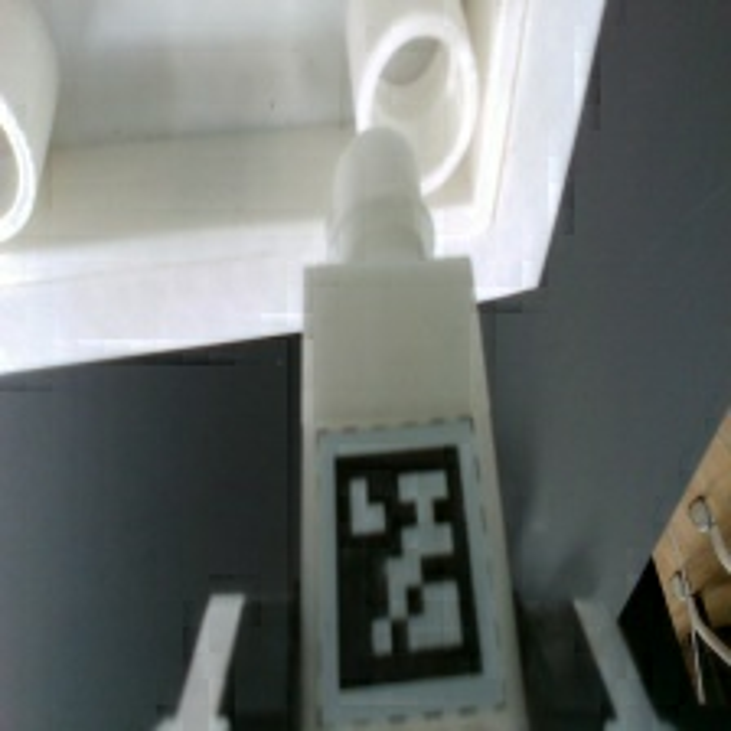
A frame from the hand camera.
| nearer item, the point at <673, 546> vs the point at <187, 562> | point at <187, 562> |
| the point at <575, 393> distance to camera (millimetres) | 254 |
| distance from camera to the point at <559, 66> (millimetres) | 138 |
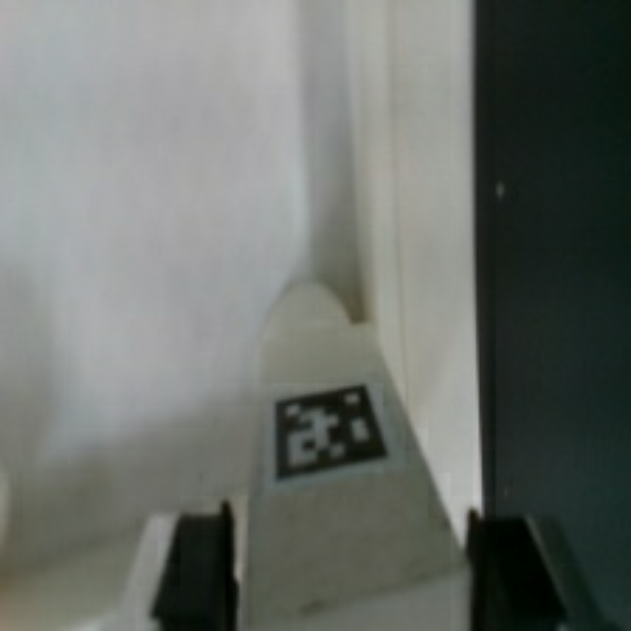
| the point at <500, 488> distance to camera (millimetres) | 165 |
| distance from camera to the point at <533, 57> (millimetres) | 144 |
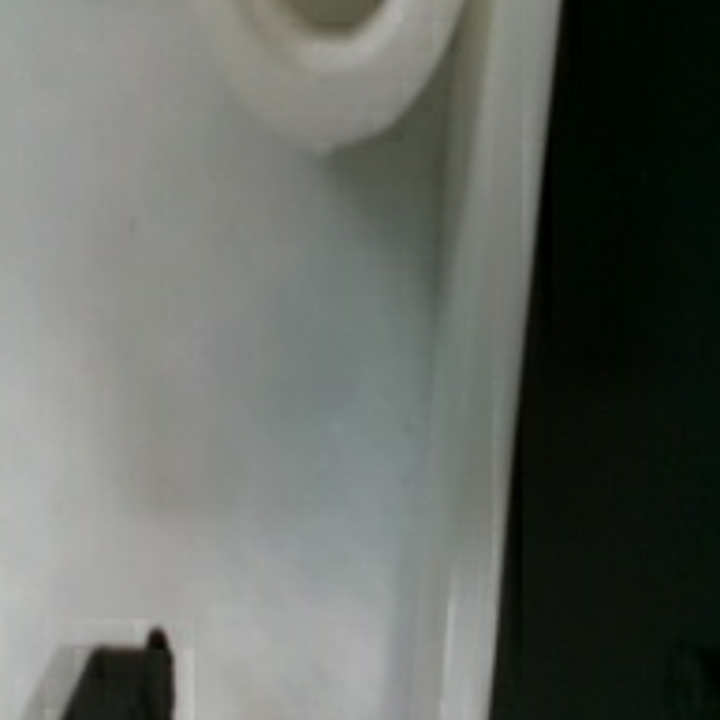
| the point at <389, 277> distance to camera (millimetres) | 95 |
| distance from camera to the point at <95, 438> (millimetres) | 99 |
